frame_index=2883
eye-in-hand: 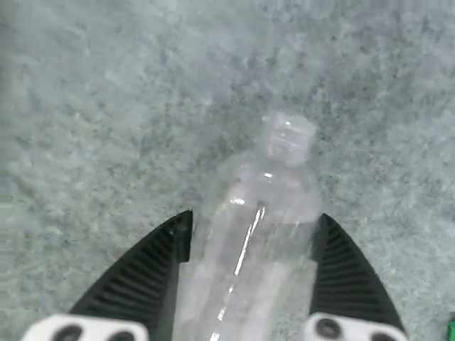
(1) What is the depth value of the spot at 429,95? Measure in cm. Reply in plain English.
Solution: Roughly 13.6cm.
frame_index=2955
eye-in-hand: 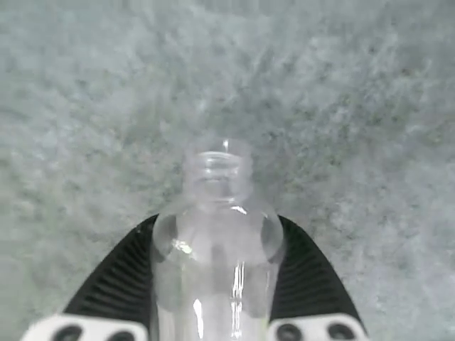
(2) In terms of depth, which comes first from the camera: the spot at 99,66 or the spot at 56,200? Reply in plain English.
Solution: The spot at 99,66 is the nearer one.
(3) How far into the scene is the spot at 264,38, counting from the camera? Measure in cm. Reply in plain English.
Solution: Roughly 10.2cm.
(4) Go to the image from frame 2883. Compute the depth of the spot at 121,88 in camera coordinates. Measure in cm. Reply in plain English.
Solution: Maybe 12.6cm.
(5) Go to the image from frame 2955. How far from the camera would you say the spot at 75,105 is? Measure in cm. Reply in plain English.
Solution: The camera is 11.5cm from the spot at 75,105.
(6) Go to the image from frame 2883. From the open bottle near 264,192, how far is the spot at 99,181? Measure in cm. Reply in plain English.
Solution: Roughly 7.0cm in a straight line.
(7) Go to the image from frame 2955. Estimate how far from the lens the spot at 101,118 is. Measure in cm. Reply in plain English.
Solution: Approximately 11.7cm.
